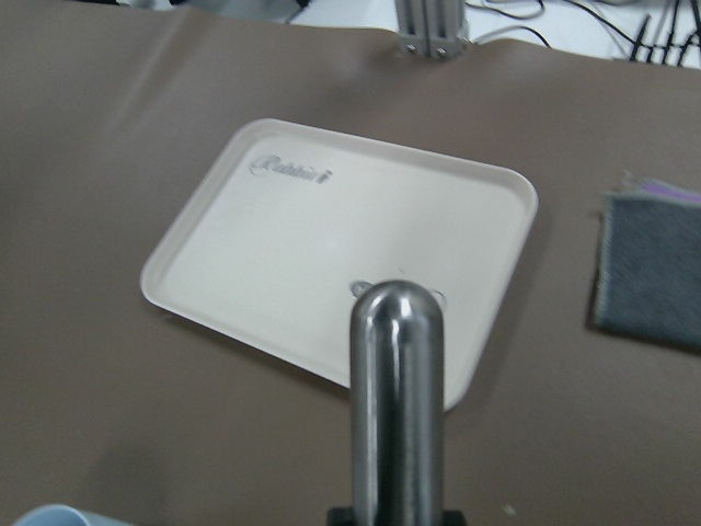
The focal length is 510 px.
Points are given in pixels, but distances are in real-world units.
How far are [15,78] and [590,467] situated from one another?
0.818 meters

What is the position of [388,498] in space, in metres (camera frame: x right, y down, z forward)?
(0.007, 0.045, 0.096)

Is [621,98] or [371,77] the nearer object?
[621,98]

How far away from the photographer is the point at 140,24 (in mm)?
689

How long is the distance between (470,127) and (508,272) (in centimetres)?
15.7

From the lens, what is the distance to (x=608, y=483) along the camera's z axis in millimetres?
314

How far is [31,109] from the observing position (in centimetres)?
65.1

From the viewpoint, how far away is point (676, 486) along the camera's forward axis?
30.6 centimetres

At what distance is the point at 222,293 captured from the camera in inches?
17.58

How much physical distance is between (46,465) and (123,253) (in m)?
0.195

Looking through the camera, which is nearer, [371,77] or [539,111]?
[539,111]

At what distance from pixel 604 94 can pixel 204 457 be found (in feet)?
1.502

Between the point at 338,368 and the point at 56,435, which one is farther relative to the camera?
the point at 56,435

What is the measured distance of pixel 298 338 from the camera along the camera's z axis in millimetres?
409

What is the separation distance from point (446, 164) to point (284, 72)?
237mm

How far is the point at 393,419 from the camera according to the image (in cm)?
9.6

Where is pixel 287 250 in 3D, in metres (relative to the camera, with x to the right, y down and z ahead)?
(-0.058, -0.010, 0.453)

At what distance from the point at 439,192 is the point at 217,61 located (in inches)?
13.44

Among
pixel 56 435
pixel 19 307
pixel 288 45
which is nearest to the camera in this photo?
pixel 56 435

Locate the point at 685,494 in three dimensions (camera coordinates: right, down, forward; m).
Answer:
(0.201, 0.141, 0.303)

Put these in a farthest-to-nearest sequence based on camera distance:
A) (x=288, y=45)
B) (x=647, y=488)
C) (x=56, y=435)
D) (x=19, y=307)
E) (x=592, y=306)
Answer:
(x=288, y=45), (x=19, y=307), (x=56, y=435), (x=592, y=306), (x=647, y=488)

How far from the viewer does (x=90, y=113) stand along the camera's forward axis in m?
0.617

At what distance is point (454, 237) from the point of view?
16.53 inches
